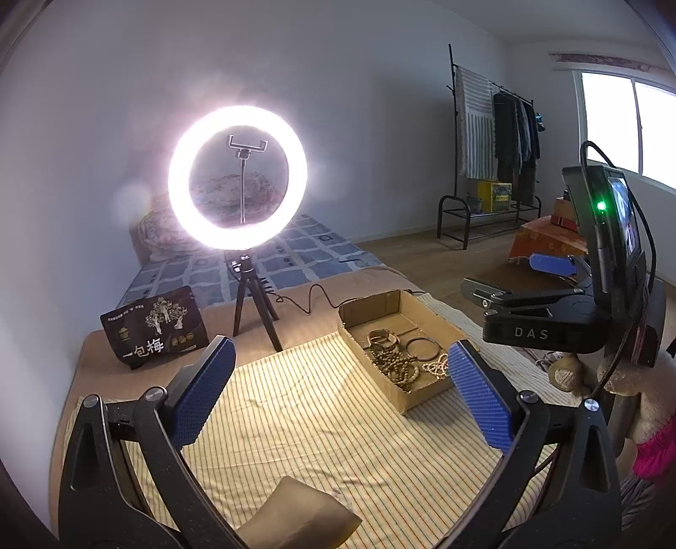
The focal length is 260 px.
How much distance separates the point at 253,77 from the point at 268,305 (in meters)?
1.59

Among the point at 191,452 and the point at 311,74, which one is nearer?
the point at 191,452

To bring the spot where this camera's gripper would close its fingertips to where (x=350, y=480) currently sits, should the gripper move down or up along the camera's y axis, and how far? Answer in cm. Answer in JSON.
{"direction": "down", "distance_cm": 24.4}

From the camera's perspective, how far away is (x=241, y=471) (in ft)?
0.84

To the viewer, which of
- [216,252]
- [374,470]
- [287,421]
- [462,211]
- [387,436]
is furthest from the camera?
[462,211]

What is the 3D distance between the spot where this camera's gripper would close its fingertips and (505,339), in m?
0.10

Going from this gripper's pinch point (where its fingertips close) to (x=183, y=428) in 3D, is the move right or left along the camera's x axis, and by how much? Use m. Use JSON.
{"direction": "left", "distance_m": 0.052}

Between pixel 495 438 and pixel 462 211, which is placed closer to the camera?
pixel 495 438

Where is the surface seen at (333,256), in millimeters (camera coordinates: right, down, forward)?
(-20, -37, 1003)

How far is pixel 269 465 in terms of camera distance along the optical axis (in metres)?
0.27

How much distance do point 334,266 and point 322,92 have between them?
1.39 metres

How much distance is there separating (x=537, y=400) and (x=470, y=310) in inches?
48.24

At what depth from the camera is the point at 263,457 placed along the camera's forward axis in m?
0.28

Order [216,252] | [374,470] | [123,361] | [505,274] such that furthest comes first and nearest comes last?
1. [505,274]
2. [216,252]
3. [123,361]
4. [374,470]

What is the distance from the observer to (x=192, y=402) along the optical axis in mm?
72

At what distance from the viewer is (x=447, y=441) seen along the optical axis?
0.29m

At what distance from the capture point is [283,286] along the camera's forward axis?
794 millimetres

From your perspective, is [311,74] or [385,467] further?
[311,74]

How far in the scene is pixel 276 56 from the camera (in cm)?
131.8

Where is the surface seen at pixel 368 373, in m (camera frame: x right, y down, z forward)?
(0.053, 0.193, 0.437)

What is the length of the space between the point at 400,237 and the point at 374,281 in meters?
1.50

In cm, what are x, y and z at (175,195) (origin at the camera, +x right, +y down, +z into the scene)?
(-25.5, -11.0, 34.1)

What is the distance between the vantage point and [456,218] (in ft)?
7.69

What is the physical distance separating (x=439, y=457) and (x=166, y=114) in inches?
77.54

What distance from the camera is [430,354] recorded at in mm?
459

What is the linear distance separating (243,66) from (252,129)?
58.61 inches

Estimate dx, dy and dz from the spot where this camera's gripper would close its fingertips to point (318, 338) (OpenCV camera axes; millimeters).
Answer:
(-42, 120, 414)
